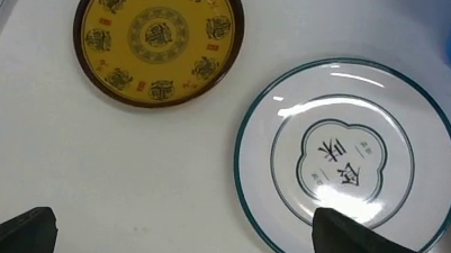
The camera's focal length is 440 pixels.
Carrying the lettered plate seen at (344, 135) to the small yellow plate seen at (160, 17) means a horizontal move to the left in the frame.
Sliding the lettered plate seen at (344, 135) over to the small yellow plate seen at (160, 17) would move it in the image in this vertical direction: up.
